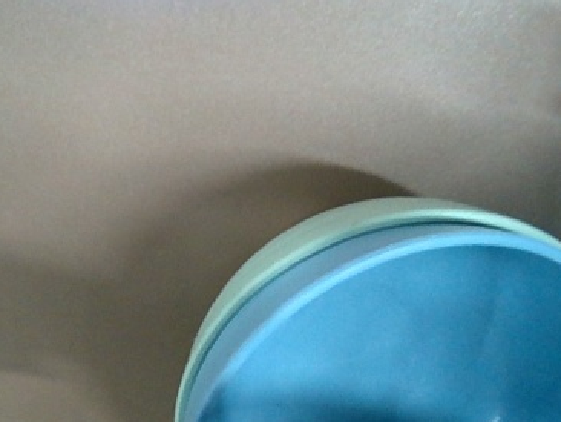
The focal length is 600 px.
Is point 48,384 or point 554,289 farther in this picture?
point 48,384

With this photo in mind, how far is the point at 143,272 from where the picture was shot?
0.20m

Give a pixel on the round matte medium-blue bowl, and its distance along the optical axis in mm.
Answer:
[422,407], 201 mm

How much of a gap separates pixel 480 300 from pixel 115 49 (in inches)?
5.21

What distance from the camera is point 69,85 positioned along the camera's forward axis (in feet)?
0.58

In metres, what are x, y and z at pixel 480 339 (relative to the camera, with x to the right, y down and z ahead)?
(0.063, 0.041, 0.189)

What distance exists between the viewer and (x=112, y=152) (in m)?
0.18

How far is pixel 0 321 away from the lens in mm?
199

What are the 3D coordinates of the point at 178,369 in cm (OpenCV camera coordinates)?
(-3.8, 5.9, 21.6)

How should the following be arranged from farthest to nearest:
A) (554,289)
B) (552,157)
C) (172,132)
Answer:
(552,157), (172,132), (554,289)

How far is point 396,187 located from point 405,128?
2.0 cm

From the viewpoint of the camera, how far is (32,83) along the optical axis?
0.17 meters

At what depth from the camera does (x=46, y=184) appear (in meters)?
0.18

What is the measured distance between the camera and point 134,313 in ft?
0.67

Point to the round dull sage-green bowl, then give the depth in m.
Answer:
(255, 286), 0.144 m

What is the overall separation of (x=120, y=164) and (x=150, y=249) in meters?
0.03

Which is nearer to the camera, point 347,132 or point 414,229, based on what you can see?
point 414,229

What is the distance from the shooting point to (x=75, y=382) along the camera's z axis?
0.694 feet

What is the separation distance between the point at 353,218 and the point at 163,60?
0.08 m
